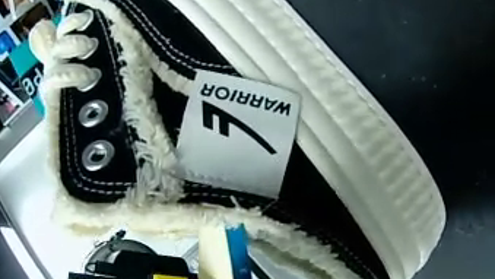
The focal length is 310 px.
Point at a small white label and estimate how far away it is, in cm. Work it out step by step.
Location: (240, 120)
Edge pixels: (183, 122), (292, 145)
Apparent span = √((292 − 183)² + (145 − 122)²) = 111 px
Real span ≈ 3.5 cm
Distance = focal length × real span ÷ apparent span = 310 × 3.5 ÷ 111 = 9.8 cm
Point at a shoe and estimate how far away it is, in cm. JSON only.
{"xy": [165, 9], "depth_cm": 9.8}
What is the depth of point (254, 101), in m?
0.095
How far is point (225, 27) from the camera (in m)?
0.095
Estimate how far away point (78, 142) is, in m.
0.098
